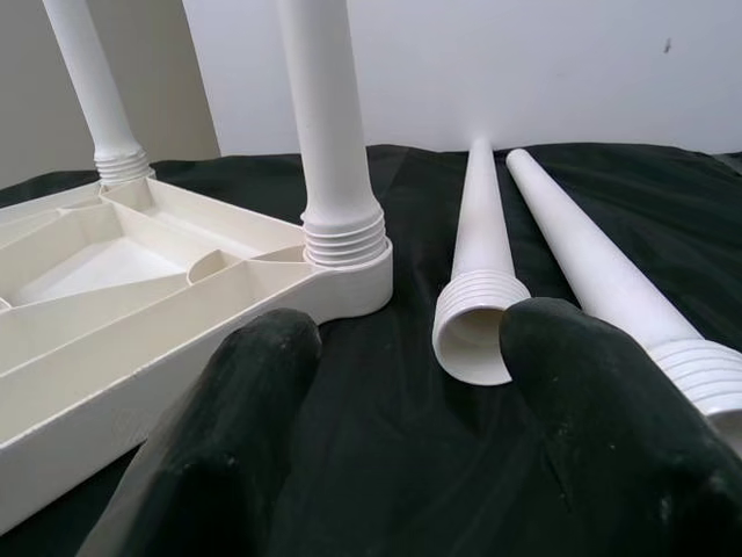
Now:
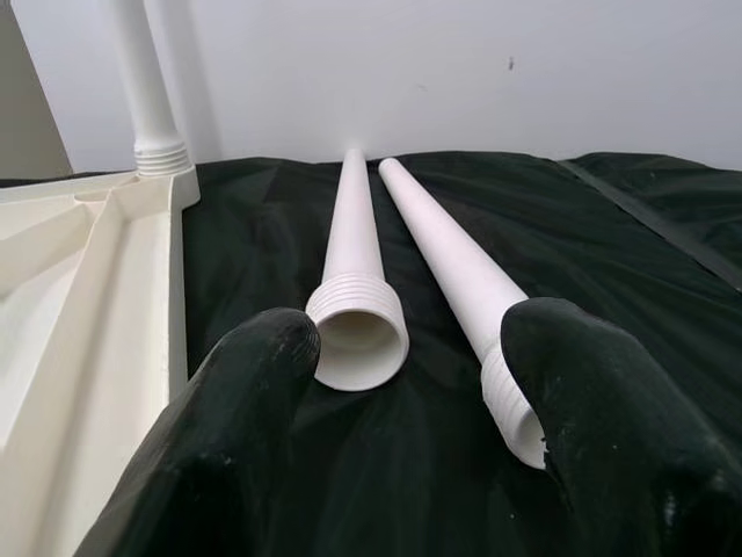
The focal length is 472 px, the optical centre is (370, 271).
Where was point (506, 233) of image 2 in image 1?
[647, 235]
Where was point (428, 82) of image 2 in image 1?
[567, 69]
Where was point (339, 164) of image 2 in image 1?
[465, 153]
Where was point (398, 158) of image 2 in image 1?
[527, 149]
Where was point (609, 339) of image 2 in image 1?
on the gripper
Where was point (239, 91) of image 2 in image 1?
[372, 80]
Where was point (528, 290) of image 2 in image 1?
[672, 299]
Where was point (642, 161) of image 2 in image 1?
out of view
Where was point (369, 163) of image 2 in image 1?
[496, 153]
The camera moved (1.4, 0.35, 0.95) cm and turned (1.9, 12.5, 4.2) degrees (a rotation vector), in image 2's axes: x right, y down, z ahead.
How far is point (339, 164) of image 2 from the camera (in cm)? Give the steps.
Same point in image 1: (465, 153)
Lens distortion: small
With the camera's turn undone = (465, 153) rotated by (-1.9, -12.5, -4.2) degrees = (352, 169)
Shift in x = 352 - 339 = 13 px
Pixels from centre = 352 - 370 = -18 px
Depth = (focal length * move right - pixels from centre * move ahead) / shift = (472 * 1.4 - (-18) * 0.95) / 13 = (660.8 - (-17.1)) / 13 = 677.9 / 13 = 52.1 cm
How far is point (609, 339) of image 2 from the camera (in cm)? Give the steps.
Same point in image 1: it moves with the camera, so can't triangulate
Depth ≈ 7.2 cm
